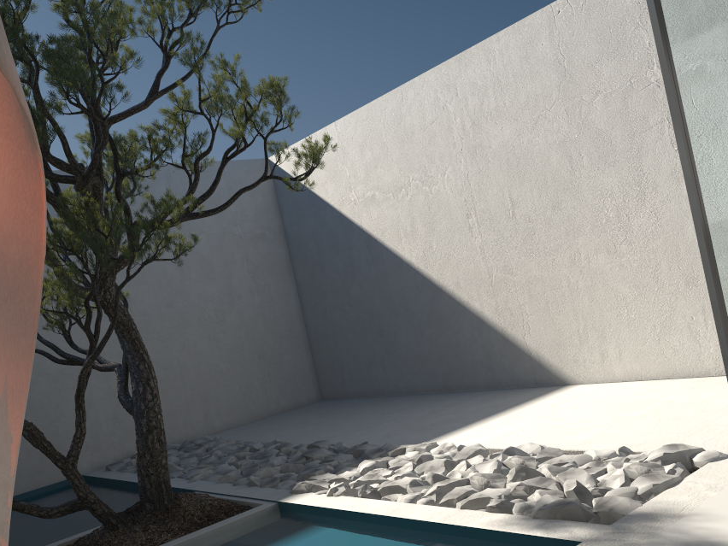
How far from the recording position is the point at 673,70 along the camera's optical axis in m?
2.27

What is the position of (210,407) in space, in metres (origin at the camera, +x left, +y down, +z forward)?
(1.54, 1.35, 7.52)

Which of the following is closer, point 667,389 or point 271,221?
point 667,389

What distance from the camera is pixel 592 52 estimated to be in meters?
5.30

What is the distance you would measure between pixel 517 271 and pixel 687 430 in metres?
2.48

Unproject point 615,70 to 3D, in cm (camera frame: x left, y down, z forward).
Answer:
(-170, -136, 518)

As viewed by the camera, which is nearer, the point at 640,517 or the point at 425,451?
the point at 640,517

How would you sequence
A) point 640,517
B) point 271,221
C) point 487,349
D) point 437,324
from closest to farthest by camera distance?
point 640,517 → point 487,349 → point 437,324 → point 271,221

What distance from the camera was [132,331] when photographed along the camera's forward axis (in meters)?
4.20

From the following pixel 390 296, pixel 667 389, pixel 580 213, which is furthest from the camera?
pixel 390 296

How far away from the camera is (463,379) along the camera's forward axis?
6.65 metres

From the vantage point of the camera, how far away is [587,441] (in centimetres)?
393

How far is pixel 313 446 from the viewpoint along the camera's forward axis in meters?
5.36

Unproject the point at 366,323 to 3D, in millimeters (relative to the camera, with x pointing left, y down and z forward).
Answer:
(-30, 507, 7561)

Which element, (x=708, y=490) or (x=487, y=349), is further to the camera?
(x=487, y=349)

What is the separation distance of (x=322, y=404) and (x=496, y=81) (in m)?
3.78

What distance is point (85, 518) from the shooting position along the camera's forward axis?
4.98 metres

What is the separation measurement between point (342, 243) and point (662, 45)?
5.54 metres

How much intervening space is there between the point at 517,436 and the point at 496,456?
0.45 metres

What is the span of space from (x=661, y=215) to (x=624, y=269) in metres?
0.47

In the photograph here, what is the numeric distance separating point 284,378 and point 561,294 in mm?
3483

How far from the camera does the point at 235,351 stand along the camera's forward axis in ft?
25.6

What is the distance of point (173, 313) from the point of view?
24.5 feet
